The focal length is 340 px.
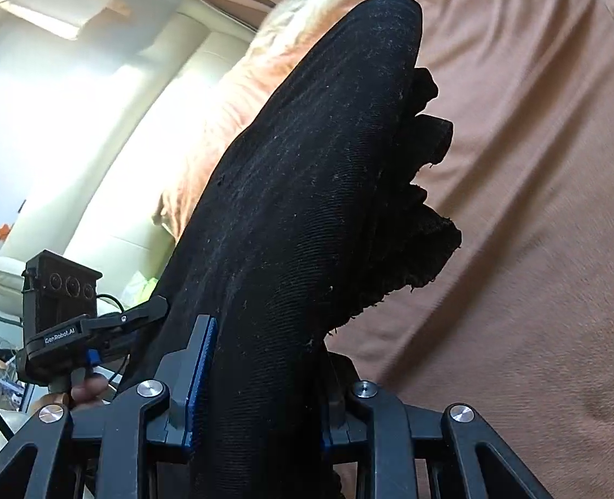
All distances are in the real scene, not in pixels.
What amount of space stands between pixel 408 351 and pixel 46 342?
0.28 m

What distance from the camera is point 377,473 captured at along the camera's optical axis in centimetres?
5.8

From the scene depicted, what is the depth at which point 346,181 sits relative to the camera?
96mm

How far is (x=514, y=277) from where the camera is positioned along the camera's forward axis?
206 millimetres

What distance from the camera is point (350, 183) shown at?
0.10 metres

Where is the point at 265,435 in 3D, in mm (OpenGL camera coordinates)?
(-9, -49, -80)

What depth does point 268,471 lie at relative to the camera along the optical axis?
0.08 m

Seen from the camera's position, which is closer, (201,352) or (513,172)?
(201,352)

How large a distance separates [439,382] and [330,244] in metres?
0.17

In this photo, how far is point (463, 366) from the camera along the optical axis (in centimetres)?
20.0

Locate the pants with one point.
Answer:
[292, 211]

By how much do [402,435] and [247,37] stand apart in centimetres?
169.7

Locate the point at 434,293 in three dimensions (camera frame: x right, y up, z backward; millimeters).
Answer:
(103, -35, -263)

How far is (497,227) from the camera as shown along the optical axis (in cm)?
24.2

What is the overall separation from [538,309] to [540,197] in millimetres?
91

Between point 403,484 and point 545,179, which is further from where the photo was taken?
point 545,179

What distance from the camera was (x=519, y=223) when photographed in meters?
0.22

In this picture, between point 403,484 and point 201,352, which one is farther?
point 201,352
